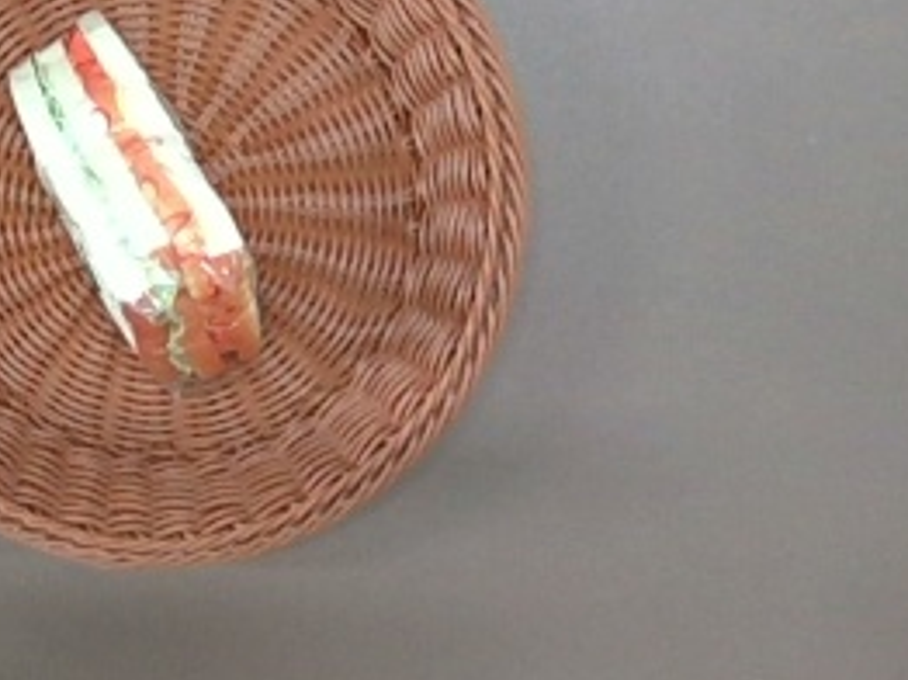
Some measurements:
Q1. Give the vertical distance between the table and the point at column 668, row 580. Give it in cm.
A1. About 0.0 centimeters

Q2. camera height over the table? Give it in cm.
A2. About 58.5 centimeters

